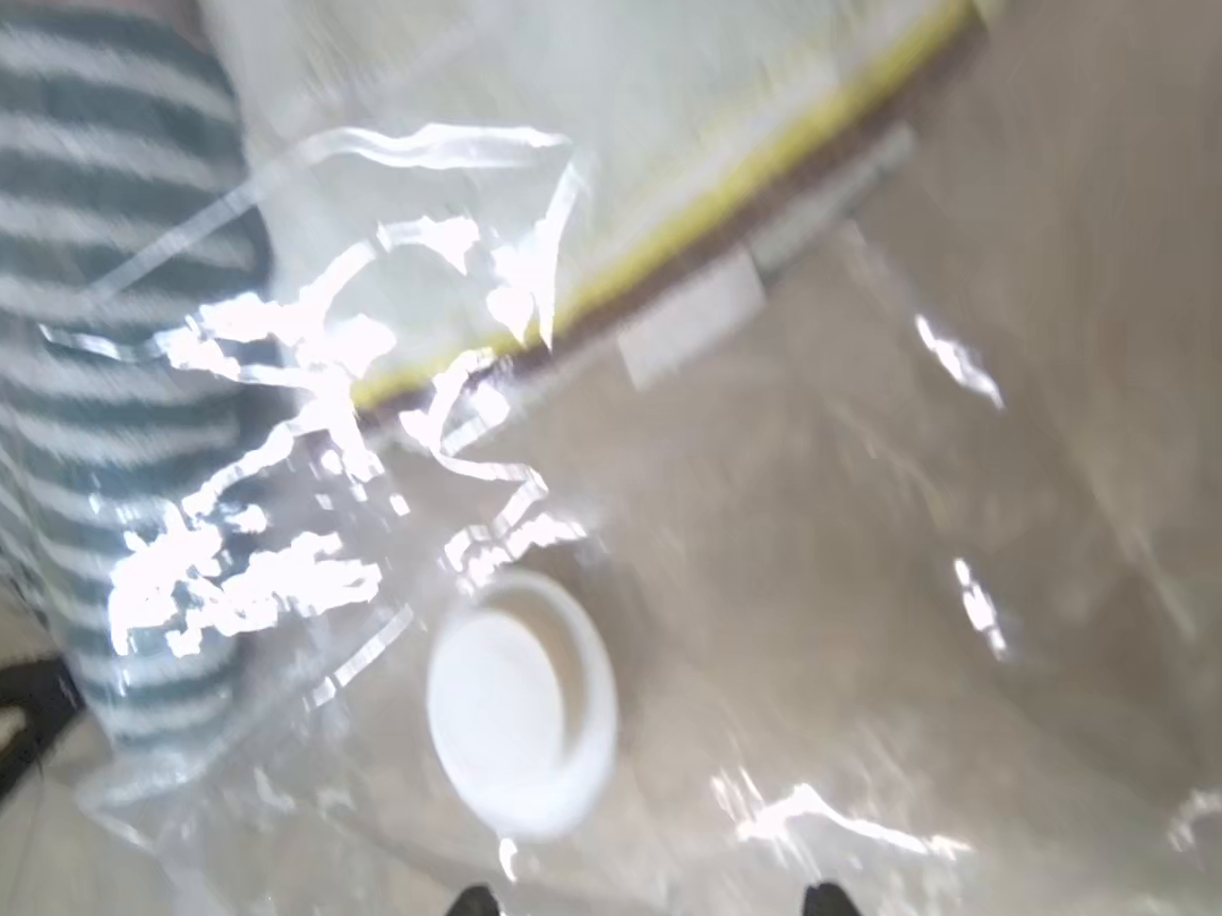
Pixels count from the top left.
How wide is the white valve cap near x=523, y=703 where the fingers would close on it? -> roughly 0.044 metres
What distance separates the white valve cap near x=523, y=703 from the camera? -> Somewhere near 0.152 metres.
